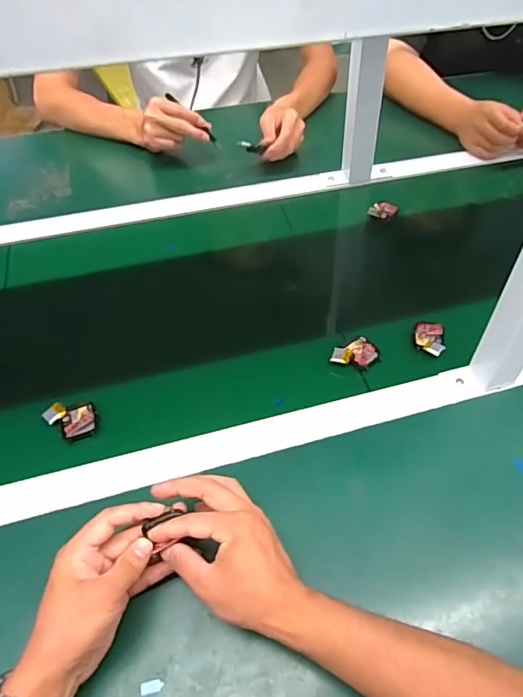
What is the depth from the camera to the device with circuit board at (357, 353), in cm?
59.0
